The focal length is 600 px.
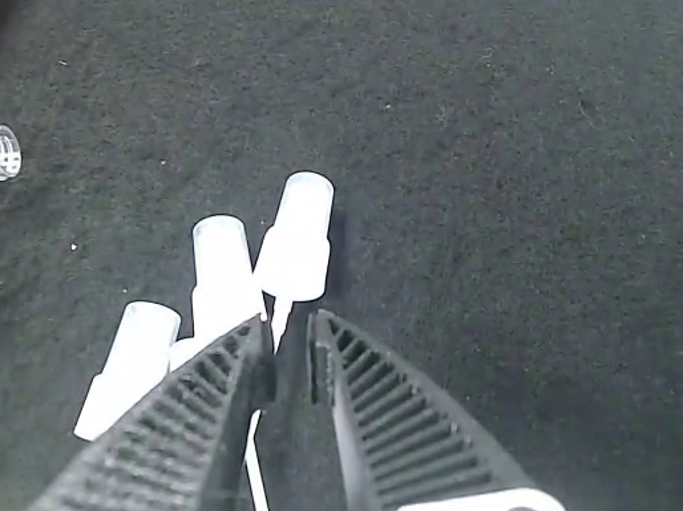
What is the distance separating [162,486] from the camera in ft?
0.287

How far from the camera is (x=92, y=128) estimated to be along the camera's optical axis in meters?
0.240

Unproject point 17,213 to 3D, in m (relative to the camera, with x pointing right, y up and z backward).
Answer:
(-0.120, 0.016, -0.221)

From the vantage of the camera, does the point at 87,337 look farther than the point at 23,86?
No

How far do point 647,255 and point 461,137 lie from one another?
0.080 m

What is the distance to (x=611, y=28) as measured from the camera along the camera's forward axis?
10.52 inches

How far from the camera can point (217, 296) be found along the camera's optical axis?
18.7 cm

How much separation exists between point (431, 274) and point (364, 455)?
0.122 metres

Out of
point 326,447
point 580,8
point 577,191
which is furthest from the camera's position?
point 580,8

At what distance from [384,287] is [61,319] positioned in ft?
0.362

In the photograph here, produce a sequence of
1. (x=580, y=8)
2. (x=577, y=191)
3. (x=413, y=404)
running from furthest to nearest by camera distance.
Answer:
1. (x=580, y=8)
2. (x=577, y=191)
3. (x=413, y=404)

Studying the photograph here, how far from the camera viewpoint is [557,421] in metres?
0.189

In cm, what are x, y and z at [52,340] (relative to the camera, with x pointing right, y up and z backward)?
(-9.6, -2.8, -19.8)

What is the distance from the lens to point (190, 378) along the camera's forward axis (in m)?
0.112

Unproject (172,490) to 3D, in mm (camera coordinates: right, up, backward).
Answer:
(-25, -34, -87)

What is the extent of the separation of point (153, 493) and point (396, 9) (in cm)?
24.2

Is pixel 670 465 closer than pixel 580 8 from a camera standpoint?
Yes

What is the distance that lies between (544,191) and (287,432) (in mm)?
129

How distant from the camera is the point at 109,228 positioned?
218 millimetres

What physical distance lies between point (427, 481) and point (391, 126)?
17.4cm

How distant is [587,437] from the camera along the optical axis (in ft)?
0.614

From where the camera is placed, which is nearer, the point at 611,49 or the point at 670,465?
the point at 670,465

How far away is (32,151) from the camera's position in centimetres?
23.5
